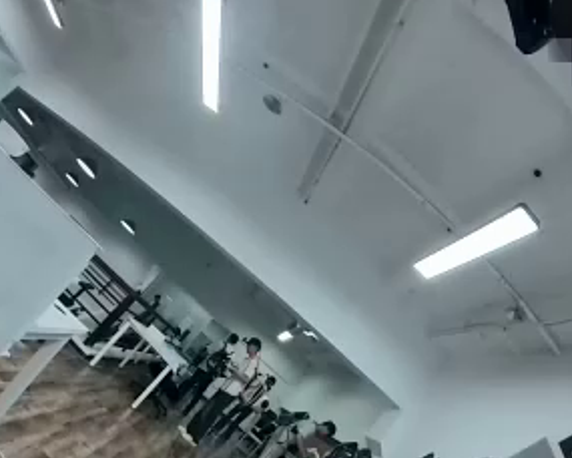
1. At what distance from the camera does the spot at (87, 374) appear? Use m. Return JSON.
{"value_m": 2.35}
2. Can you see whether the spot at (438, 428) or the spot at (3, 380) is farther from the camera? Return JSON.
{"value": "spot at (438, 428)"}
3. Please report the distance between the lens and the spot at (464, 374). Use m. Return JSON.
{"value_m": 3.30}
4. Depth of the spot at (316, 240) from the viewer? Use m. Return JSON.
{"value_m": 4.10}
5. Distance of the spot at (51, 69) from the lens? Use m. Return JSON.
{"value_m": 4.28}
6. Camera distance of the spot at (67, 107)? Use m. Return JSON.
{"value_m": 4.08}
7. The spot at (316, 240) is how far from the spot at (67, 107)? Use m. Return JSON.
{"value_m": 4.29}
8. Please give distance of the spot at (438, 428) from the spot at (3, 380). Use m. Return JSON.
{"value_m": 4.12}
